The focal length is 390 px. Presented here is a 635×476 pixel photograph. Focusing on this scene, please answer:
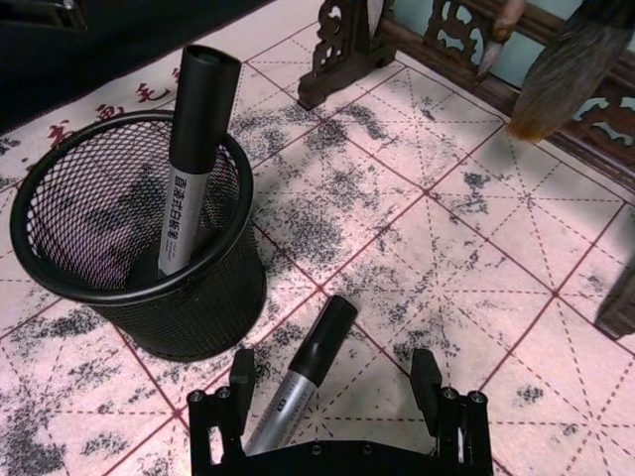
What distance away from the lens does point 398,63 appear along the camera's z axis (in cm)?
34.0

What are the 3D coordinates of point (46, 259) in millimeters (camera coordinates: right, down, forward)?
(-99, 8, 143)

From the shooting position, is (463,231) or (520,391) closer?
(520,391)

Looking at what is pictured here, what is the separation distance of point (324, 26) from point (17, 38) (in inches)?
11.40

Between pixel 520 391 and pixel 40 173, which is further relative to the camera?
pixel 520 391

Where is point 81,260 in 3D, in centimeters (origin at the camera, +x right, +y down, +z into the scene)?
(-10.9, 1.0, 18.2)

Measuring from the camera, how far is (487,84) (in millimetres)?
237

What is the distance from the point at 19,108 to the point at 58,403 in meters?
0.237

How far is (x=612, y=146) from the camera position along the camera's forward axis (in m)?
0.206

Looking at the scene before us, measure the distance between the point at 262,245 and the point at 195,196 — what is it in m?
0.085

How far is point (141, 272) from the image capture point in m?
0.230

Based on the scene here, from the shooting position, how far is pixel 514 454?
18.9 centimetres

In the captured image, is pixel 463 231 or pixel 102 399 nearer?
pixel 102 399

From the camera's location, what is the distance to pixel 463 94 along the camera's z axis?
319 millimetres

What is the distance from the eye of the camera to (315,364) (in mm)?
194

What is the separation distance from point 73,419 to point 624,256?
0.331 metres

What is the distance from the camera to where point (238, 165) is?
0.509 feet

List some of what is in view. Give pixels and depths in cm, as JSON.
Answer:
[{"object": "pen holder", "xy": [129, 239], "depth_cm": 23.7}]
